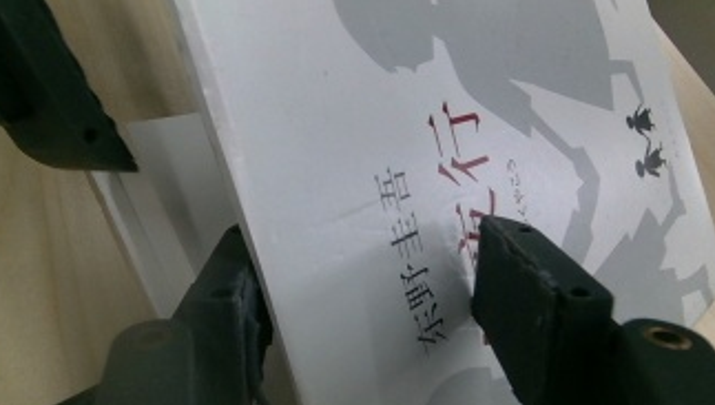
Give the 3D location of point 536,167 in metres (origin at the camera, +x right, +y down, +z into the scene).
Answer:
(0.047, -0.009, 0.129)

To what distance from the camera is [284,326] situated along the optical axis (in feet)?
0.244

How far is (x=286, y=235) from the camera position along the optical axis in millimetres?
77

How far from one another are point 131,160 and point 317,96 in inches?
1.69

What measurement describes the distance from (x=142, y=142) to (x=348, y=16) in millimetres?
92

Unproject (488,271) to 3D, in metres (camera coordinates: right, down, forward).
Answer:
(0.025, 0.013, 0.092)

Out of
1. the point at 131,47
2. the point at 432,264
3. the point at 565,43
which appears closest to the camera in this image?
the point at 432,264

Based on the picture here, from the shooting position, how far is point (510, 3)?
126 millimetres

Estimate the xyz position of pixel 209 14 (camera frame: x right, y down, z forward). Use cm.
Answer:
(-2.3, -2.9, 7.4)

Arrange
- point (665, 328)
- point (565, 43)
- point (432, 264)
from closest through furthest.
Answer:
point (665, 328), point (432, 264), point (565, 43)

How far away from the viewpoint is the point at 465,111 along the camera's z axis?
106 mm

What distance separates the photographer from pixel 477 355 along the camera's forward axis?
0.317 ft

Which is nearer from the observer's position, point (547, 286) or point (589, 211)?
point (547, 286)

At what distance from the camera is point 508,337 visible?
3.31 inches

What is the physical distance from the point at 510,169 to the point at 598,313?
0.182 ft

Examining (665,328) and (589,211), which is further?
(589,211)

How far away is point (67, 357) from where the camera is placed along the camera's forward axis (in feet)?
0.386

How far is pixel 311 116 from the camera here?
0.270 feet

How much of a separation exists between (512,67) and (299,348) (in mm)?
88

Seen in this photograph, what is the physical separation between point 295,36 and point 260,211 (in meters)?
0.031

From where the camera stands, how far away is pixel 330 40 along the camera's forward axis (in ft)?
0.283

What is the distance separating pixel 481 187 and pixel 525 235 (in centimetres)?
2.0

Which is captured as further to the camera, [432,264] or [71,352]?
[71,352]
